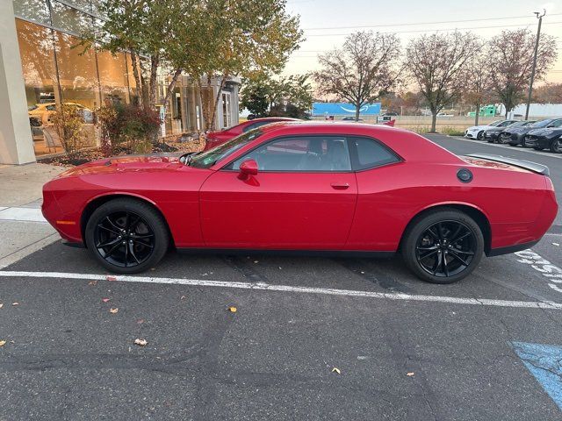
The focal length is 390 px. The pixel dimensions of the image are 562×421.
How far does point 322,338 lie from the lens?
296cm

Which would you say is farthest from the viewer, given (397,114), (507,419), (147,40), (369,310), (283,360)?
(397,114)

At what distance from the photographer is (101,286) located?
368 centimetres

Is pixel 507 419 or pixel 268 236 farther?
pixel 268 236

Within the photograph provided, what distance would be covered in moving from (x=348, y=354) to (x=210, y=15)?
10.3 m

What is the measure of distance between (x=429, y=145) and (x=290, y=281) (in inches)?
78.1

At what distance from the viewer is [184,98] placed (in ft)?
77.0

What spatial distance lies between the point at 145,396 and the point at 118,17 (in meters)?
10.4

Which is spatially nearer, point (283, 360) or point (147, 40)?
point (283, 360)

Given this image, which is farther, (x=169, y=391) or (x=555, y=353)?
(x=555, y=353)

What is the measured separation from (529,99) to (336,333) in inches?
1335

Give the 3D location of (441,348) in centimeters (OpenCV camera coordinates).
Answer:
(119, 103, 287)

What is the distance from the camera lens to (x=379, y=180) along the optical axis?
3725 mm

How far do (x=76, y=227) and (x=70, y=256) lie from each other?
75cm

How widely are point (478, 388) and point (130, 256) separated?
3.24 m

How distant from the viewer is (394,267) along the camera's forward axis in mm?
4328

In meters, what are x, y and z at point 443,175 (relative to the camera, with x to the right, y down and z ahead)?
(1.58, -0.34, 3.74)

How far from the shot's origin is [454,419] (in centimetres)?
220

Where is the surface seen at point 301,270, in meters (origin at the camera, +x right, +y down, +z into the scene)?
(0.22, 0.65, 4.18)

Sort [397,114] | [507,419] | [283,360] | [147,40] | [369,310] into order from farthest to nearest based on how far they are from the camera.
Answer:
[397,114] > [147,40] > [369,310] > [283,360] > [507,419]

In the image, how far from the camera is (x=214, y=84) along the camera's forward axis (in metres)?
25.2

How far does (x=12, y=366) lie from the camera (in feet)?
8.33

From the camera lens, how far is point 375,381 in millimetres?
2494
